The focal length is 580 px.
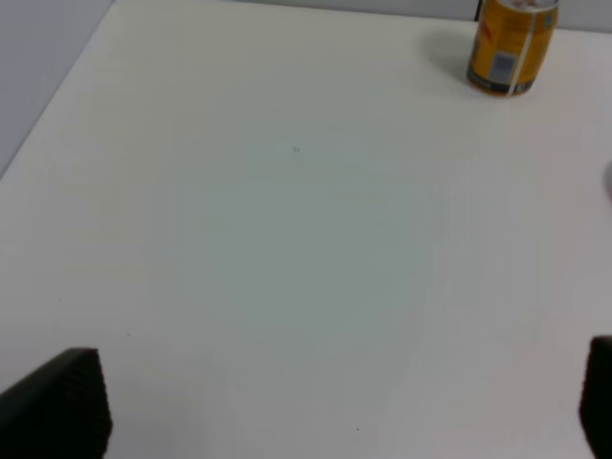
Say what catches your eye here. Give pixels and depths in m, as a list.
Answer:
- can (512, 46): 0.510 m

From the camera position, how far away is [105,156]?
0.491 metres

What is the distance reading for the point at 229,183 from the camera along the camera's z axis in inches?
18.64

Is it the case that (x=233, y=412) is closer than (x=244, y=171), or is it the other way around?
(x=233, y=412)

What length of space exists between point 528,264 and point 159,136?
319mm

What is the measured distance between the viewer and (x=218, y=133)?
513 mm

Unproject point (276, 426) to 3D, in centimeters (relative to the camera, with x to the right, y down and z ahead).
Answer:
(-1.7, 11.8, 34.4)

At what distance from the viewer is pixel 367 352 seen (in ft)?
1.235

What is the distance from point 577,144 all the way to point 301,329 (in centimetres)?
30.4

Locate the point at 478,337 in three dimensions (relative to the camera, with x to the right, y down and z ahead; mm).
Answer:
(114, 73, 386)

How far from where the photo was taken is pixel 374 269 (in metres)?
0.420

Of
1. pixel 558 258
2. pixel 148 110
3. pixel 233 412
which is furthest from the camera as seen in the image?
pixel 148 110

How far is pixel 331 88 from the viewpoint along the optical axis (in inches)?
21.97

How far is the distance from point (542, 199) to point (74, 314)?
361 millimetres

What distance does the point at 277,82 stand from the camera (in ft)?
1.849

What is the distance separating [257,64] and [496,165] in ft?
0.828

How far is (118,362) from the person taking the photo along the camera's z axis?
0.368 m

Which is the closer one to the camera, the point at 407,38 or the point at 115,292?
the point at 115,292
